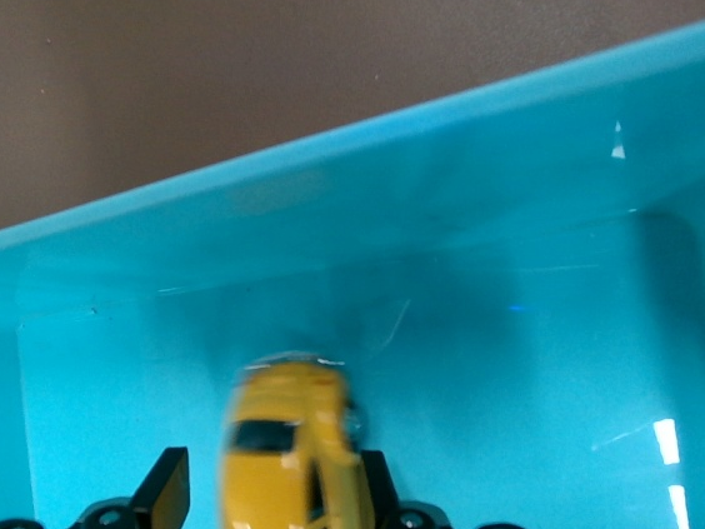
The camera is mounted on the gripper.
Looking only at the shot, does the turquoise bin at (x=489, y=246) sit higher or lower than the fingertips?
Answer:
Higher
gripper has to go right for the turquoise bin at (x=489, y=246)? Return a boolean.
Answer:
True
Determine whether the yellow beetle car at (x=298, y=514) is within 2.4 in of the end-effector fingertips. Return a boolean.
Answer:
True
